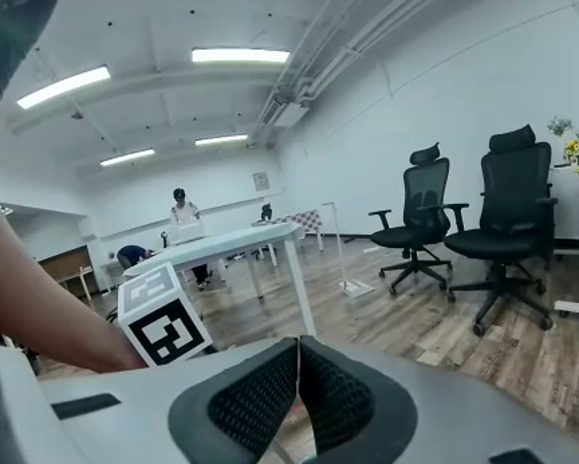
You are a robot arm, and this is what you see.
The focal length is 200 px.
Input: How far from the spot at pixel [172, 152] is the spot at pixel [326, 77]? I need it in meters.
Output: 4.21 m
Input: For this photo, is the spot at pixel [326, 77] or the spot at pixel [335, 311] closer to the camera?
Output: The spot at pixel [335, 311]
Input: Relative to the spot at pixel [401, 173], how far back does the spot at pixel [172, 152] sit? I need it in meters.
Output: 2.18 m
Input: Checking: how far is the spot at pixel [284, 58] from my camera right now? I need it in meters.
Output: 2.18 m
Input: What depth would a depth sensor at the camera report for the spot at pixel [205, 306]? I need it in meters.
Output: 2.25 m
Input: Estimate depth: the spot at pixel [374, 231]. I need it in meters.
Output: 3.37 m
